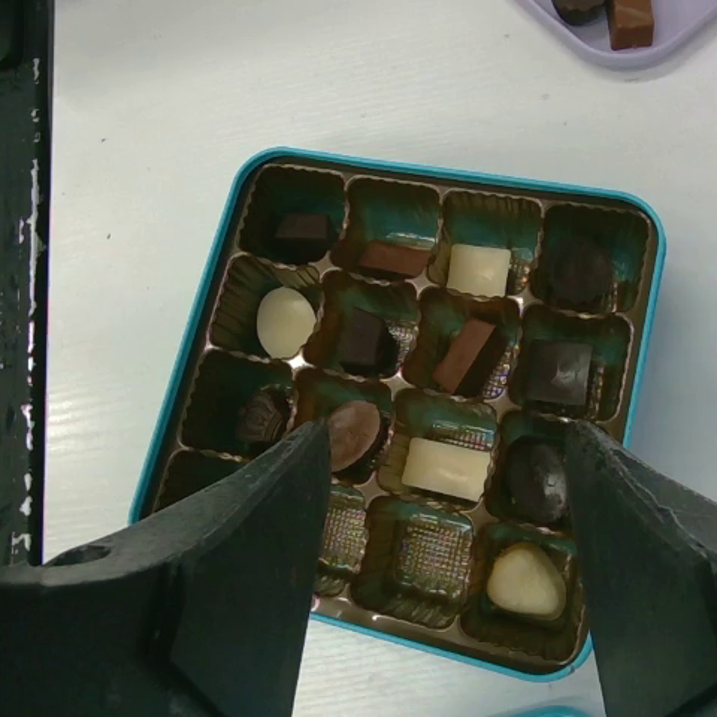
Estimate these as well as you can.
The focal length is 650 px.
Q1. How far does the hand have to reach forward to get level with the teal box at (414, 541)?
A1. 3.1 centimetres.

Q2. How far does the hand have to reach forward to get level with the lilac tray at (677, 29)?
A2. 25.3 centimetres.

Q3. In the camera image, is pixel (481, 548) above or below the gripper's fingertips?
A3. Below.

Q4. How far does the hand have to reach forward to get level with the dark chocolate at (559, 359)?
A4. 8.4 centimetres.

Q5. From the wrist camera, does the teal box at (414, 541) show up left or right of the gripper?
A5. Left.

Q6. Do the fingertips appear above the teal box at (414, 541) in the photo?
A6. Yes.

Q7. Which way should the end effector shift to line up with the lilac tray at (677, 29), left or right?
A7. Right.

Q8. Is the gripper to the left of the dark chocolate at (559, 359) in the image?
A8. Yes.

